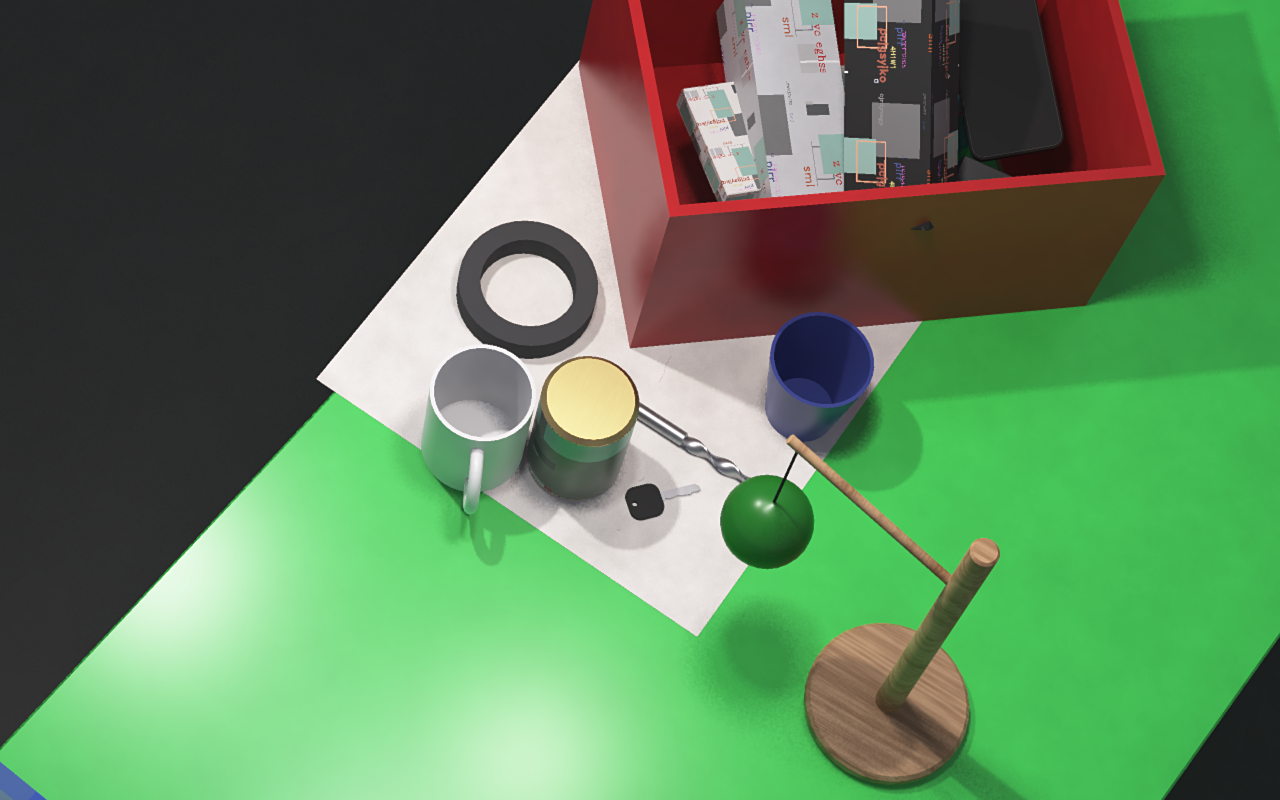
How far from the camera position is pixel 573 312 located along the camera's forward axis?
2282 millimetres

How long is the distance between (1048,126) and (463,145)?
49.72 inches

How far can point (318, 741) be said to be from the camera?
2135 millimetres

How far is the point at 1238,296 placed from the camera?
2.399m

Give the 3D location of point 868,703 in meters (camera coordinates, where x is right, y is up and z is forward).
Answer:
(0.172, -0.228, 2.190)

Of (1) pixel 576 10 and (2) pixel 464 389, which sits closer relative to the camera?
(2) pixel 464 389

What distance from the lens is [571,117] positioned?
2384 mm

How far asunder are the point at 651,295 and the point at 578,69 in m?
0.273

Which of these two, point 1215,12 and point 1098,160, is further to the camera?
point 1215,12

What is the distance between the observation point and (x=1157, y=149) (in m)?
2.185

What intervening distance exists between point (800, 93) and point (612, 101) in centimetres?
15.1

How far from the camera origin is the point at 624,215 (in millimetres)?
2272

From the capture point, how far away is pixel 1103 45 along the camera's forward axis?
7.393 feet

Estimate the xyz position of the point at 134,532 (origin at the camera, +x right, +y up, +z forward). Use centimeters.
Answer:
(-55.0, -14.4, 316.8)

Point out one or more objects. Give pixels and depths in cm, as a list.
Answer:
- can [582,427]: 214.7 cm

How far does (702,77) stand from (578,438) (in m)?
0.412

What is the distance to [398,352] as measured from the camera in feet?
7.461
